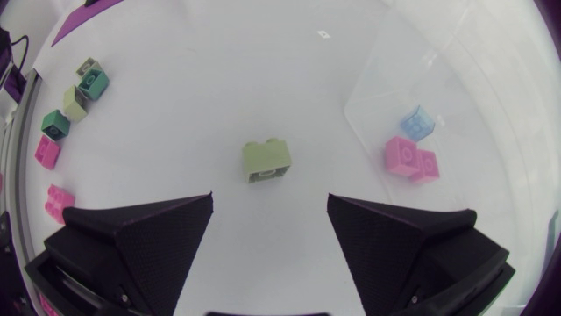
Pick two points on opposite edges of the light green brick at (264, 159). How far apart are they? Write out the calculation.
True size ≈ 3.2 cm
Opposite edges: (243, 164), (289, 154)
Size in the image = √((289 − 243)² + (164 − 154)²) = 47 px
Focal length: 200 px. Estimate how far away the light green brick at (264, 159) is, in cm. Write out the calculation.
Depth = focal length × true size ÷ size in the image = 200 × 3.2 ÷ 47 = 13.6 cm
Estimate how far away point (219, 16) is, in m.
0.248
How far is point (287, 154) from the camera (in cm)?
13.7
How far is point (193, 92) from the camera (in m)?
0.184
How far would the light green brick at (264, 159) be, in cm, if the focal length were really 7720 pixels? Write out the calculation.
Depth = focal length × true size ÷ size in the image = 7720 × 3.2 ÷ 47 = 525.6 cm
